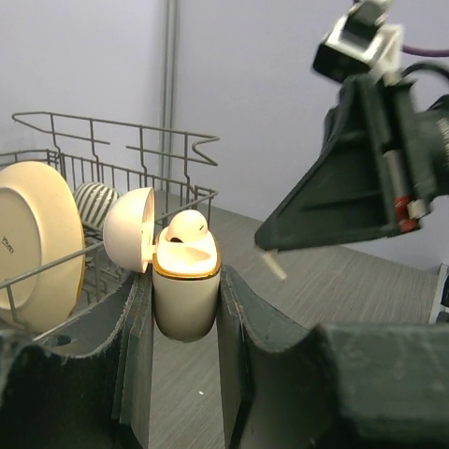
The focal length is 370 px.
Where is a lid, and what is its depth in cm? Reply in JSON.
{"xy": [128, 231], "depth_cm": 11.1}
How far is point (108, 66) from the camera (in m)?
0.837
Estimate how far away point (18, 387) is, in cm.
3.6
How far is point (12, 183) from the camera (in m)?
0.392
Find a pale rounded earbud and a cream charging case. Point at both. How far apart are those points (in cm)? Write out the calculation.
Pale rounded earbud: at (188, 226), depth ≈ 12.7 cm
Cream charging case: at (186, 268), depth ≈ 11.4 cm
Gap in the image plane ≈ 1.3 cm
Depth gap = 12.7 - 11.4 = 1.3 cm
Total distance = √(gap in the image plane² + depth gap²) = √(1.3² + 1.3²) = 1.8 cm
